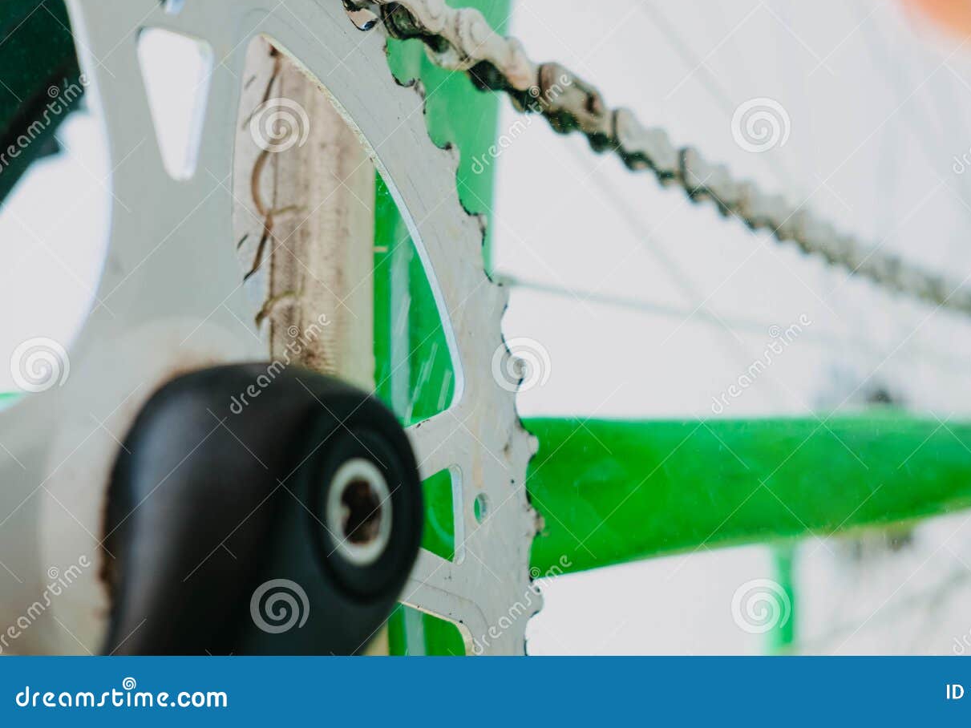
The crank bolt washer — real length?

0.018 m

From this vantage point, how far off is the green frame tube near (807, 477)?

0.464 m

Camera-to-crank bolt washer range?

0.287 m

